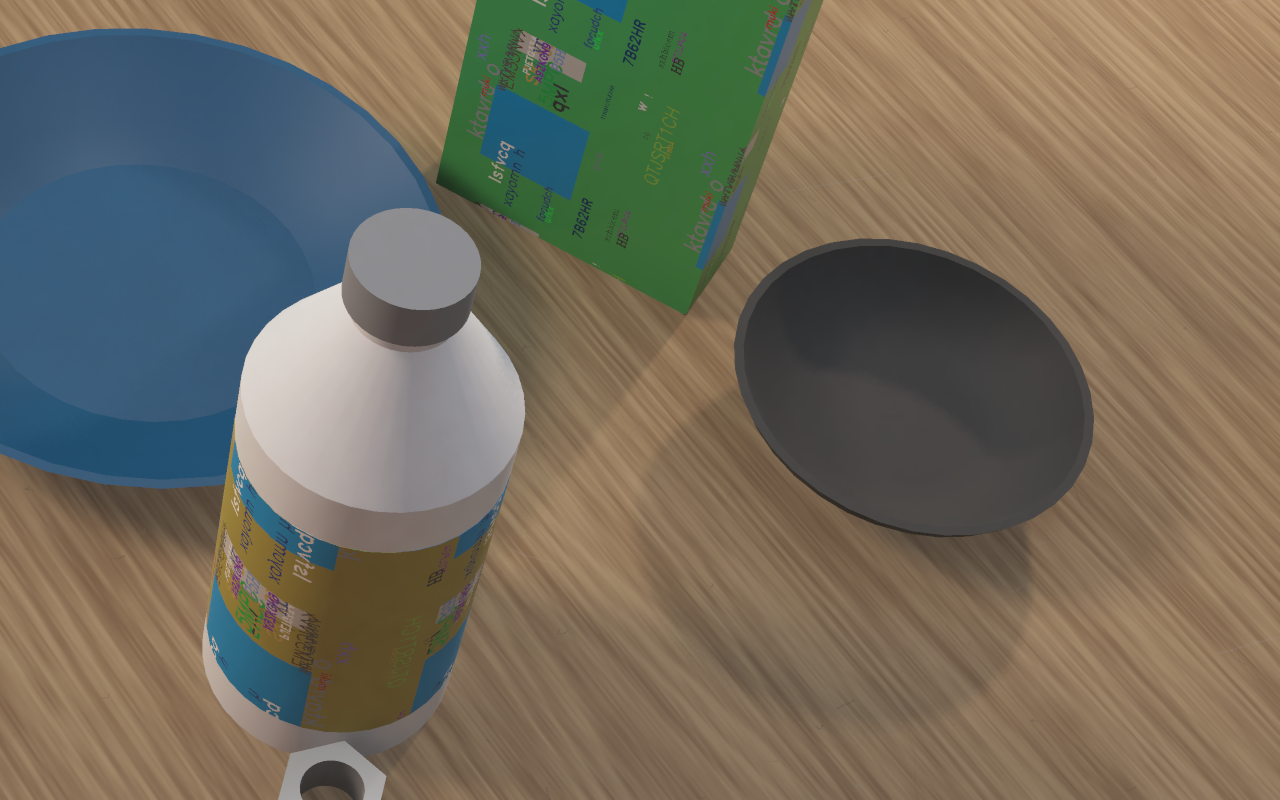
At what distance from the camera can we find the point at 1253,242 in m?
0.87

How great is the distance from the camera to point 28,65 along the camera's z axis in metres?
0.77

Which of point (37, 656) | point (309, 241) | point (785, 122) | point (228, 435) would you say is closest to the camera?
point (37, 656)

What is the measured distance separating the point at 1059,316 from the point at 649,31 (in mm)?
191

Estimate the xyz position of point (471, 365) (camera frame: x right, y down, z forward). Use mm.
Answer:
(-39, -8, 582)

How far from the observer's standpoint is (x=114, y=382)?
726 millimetres

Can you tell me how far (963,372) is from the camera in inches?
31.43

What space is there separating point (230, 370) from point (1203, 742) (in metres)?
0.30

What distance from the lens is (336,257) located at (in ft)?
2.52

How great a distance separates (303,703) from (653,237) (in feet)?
0.66

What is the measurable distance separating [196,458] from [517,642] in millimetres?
103

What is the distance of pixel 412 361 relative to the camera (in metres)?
0.57

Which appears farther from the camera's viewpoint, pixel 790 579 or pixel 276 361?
pixel 790 579

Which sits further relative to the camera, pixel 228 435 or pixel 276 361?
pixel 228 435

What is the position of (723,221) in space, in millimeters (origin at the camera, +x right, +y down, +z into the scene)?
(25, -54, 765)

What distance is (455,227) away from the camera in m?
0.57

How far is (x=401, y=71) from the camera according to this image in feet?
2.73
